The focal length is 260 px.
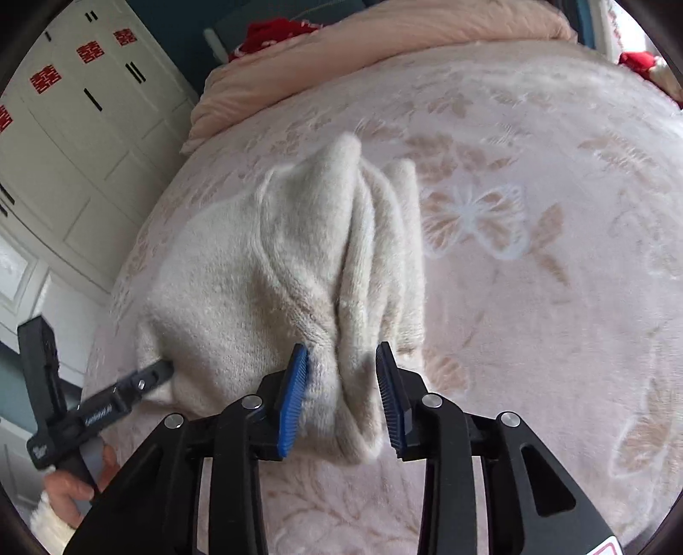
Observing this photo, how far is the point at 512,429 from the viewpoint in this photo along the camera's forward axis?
2.37 inches

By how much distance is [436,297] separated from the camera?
0.606ft

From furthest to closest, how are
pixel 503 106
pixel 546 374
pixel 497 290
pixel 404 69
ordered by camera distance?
pixel 404 69 → pixel 503 106 → pixel 497 290 → pixel 546 374

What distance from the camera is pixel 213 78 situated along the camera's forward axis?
0.86 metres

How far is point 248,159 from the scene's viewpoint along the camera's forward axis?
1.547ft

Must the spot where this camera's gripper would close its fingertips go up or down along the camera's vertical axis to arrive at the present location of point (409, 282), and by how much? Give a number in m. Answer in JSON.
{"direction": "up", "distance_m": 0.039}

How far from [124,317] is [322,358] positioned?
17.73 inches

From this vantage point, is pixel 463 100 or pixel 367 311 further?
pixel 463 100

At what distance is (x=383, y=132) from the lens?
33.9 cm

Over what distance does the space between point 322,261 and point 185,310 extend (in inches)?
4.37

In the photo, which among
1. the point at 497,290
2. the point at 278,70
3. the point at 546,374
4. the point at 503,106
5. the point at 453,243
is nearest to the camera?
the point at 546,374

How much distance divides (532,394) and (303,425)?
0.14 m

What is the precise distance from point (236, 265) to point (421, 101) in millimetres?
427

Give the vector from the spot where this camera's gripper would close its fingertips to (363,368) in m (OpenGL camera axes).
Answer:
(0.010, -0.005, 0.001)

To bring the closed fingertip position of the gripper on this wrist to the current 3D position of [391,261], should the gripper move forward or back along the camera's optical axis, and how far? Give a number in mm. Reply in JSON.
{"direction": "forward", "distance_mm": 31}

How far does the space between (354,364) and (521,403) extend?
109 mm

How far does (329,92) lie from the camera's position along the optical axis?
57.8 centimetres

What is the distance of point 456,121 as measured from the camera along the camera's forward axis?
0.30m

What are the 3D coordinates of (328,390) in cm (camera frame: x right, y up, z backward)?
(-0.7, -5.2, -12.4)

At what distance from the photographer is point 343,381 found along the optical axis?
130 mm

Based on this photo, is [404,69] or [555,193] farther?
[404,69]

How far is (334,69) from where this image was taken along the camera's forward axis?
2.050ft

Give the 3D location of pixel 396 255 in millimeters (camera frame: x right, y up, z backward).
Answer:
(34, 19, -163)

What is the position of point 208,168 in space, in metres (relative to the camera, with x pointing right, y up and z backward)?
(-0.343, 0.301, -0.559)

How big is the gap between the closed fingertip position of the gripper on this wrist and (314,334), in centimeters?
2.0

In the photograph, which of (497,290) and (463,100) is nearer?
(497,290)

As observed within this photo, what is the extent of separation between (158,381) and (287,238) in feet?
0.53
